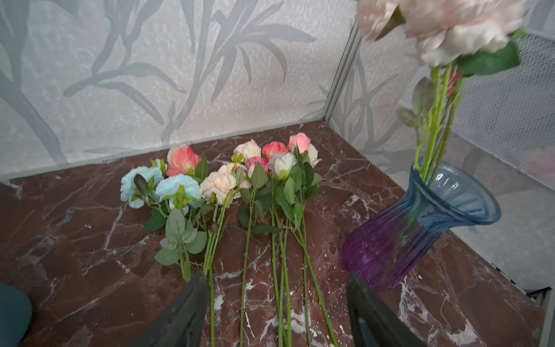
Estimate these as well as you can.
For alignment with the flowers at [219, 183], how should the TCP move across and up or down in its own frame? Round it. left 11 centimetres, down 10 centimetres
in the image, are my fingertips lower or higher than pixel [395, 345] higher
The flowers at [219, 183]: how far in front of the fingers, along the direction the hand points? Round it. 28 centimetres
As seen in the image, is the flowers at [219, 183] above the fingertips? yes
